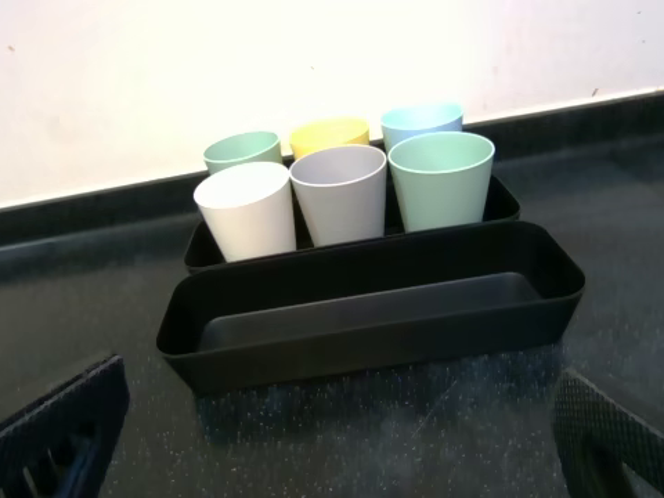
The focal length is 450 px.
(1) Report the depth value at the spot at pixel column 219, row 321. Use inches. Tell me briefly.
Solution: Around 13.7 inches.
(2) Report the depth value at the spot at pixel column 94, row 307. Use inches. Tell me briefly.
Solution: Around 15.4 inches.
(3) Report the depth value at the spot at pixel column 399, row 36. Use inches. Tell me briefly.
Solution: Around 17.0 inches.
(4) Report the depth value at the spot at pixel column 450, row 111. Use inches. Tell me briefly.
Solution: Around 16.4 inches.
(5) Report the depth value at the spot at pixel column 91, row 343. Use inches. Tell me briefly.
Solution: Around 13.8 inches.
